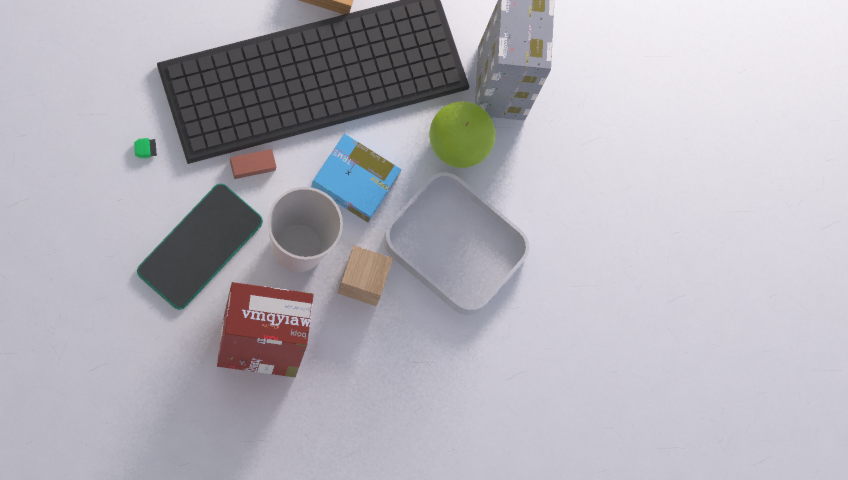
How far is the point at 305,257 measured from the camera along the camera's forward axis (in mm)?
3229

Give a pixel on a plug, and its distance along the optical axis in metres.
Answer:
[145,148], 3.340 metres

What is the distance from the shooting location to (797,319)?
3397mm

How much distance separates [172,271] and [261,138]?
196mm

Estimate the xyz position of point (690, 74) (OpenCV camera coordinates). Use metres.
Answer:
(0.331, -0.205, 3.467)

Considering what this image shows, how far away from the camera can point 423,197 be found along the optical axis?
11.076 feet

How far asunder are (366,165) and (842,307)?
23.89 inches

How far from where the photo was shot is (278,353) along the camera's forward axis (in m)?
3.195

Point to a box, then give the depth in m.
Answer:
(356,177), 3.348 m

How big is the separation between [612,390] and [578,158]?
29.2cm

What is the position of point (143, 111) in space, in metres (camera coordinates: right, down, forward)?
(-0.338, -0.155, 3.364)

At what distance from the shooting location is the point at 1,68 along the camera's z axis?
3.356 m

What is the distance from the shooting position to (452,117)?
10.950ft

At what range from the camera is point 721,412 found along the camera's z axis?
3.353 m

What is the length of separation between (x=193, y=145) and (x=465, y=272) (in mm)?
359

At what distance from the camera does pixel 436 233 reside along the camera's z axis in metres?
3.366
